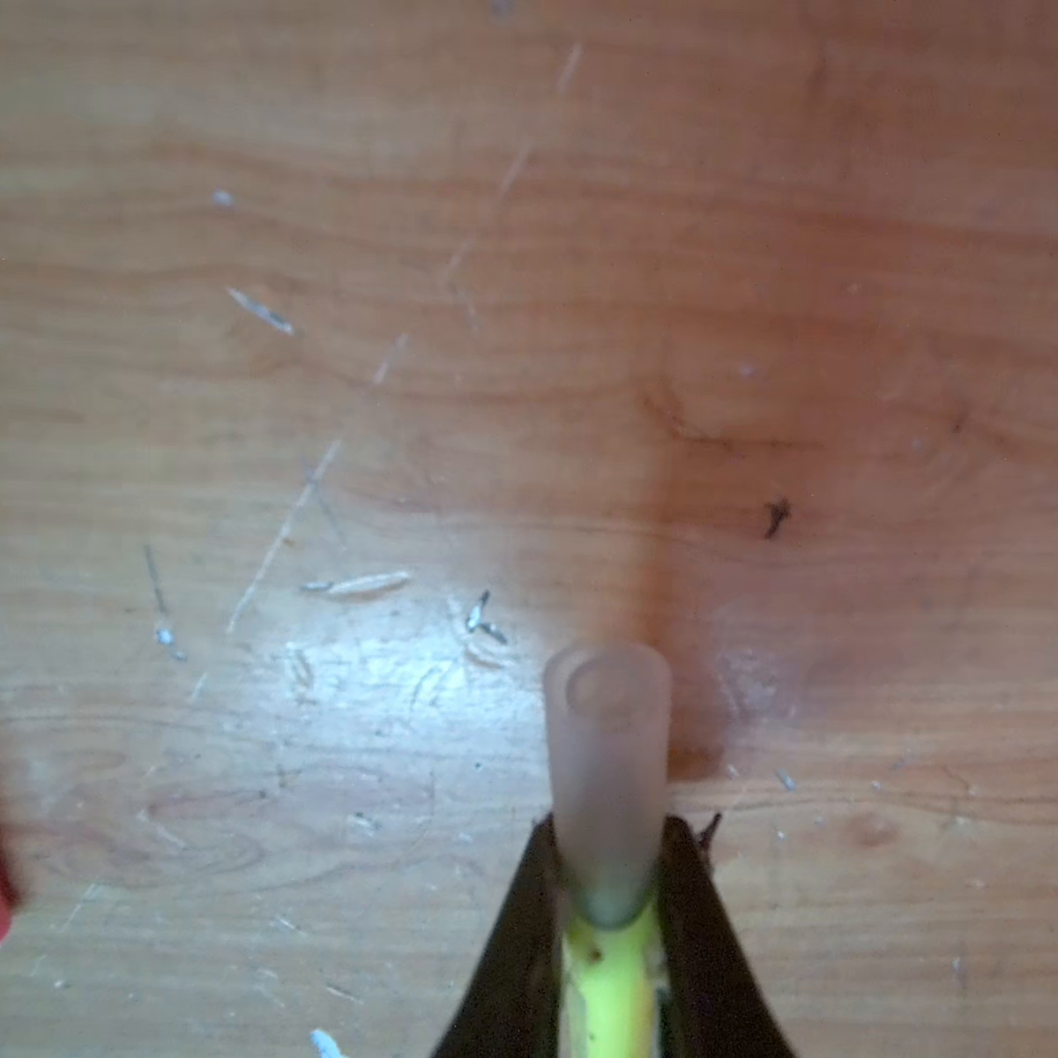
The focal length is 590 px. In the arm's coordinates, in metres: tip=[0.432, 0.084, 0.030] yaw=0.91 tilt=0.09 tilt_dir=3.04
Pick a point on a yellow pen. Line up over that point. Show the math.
Yellow pen: pixel (608, 994)
Spot straight below the gripper: (603, 850)
Gap right in the image ≈ 0.002 m
Gap up in the image ≈ -0.007 m
Image right, in the arm's axes = (cos(yaw), sin(yaw)) = (cos(0.91), sin(0.91)) = (0.614, 0.790)
Image up, in the arm's axes = (-sin(yaw), cos(yaw)) = (-0.790, 0.614)
Move = gap right × image right + gap up × image up = 0.002 × (0.614, 0.790) + (-0.007) × (-0.790, 0.614) = (0.007, -0.003) m
Goal = tip + move = (0.432, 0.084) + (0.007, -0.003) = (0.439, 0.081) m
Distance to move = √(0.007² + (-0.003)²) = 0.008 m
Lined up to begin with (within 0.02 m)? 0.008 < 0.02, so yes
